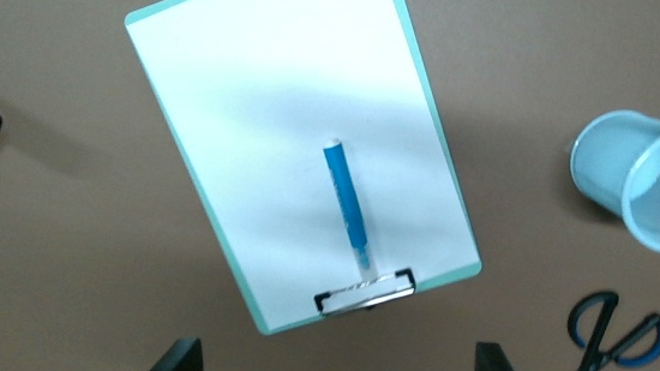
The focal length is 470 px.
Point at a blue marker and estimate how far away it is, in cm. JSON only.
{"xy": [335, 151], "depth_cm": 39.1}
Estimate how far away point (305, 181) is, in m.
0.410
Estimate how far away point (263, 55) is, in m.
0.383
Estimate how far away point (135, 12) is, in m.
0.375
